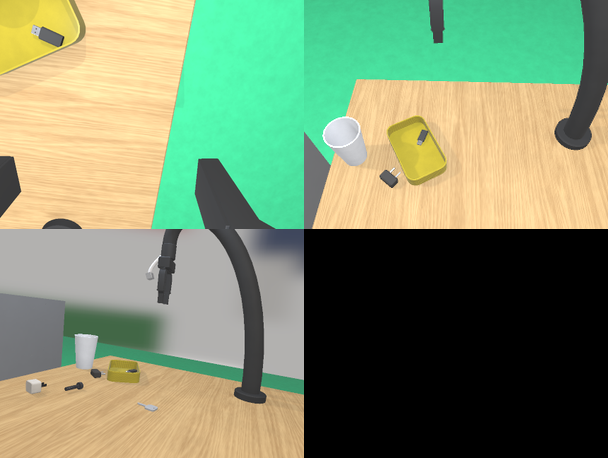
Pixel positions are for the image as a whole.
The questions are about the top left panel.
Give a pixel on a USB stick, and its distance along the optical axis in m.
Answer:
[48,35], 0.311 m

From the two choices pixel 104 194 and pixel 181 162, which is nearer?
pixel 104 194

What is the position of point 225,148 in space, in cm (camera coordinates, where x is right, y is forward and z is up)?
(40.5, 123.7, -18.9)

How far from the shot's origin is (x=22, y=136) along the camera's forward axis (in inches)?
14.80

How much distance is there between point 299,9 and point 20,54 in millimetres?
1156

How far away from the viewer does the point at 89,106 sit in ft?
1.189

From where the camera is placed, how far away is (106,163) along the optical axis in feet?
1.315

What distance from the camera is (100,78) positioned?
0.347 meters

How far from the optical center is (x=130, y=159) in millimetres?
400

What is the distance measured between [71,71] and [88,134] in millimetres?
111

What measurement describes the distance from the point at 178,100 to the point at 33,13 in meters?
0.876

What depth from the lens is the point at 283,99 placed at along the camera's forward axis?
115.1 cm

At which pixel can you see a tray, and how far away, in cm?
[10,18], 30.9 cm

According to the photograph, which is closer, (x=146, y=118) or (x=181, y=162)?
(x=146, y=118)

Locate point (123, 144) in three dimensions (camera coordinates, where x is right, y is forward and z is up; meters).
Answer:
(-0.051, 0.389, -0.052)

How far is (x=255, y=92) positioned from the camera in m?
1.131

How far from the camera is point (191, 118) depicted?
1166 mm

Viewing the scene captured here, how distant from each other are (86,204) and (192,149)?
0.877 m
